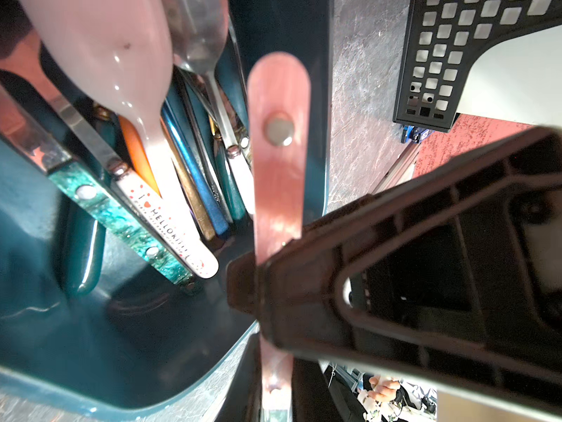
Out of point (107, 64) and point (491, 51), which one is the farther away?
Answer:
point (491, 51)
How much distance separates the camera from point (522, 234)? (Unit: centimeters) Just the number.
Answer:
6.2
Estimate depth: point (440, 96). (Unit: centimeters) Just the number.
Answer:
35.4
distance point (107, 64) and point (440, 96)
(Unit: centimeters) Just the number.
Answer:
42.1
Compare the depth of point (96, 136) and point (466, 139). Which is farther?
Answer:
point (466, 139)
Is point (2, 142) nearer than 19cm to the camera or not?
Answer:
Yes
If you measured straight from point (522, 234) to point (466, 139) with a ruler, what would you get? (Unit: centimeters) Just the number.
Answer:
66.7
